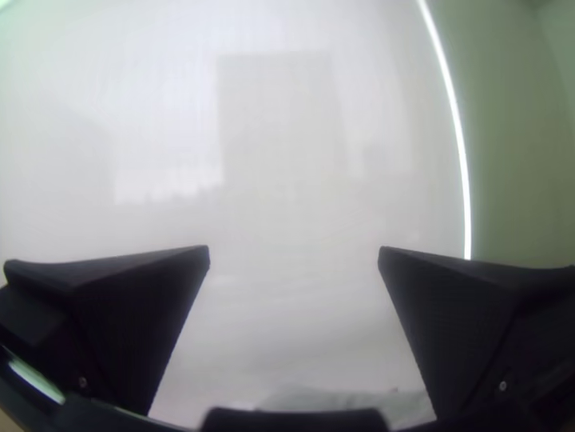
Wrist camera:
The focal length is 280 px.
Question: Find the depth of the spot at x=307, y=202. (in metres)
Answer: I'd say 0.539 metres.

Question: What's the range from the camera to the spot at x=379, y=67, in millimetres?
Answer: Approximately 543 millimetres.

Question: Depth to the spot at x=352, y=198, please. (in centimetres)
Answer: The spot at x=352, y=198 sits about 55.5 centimetres away.

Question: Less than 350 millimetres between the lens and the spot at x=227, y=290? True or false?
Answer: False.

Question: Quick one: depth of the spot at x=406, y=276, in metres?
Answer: Close to 0.087 metres.

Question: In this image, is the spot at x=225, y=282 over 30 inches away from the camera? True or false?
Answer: False.

